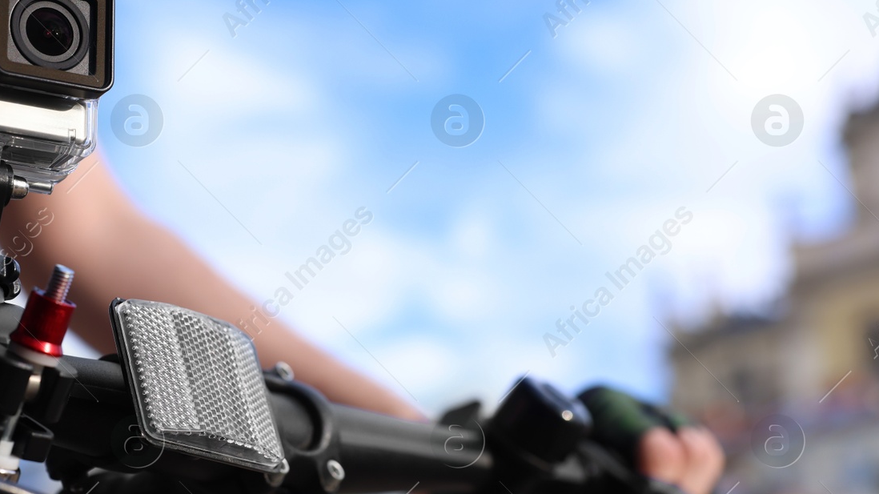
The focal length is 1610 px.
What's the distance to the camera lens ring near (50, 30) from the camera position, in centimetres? 44.0
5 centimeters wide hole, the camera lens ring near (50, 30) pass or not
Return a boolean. True
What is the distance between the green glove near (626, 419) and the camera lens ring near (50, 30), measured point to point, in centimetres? 35.3
